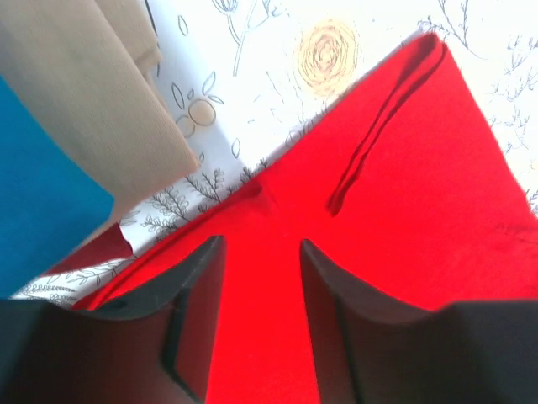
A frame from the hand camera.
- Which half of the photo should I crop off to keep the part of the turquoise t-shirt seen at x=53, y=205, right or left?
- right
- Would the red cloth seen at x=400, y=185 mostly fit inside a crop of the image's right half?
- yes
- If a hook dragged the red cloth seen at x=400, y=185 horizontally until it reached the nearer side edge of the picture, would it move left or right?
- right
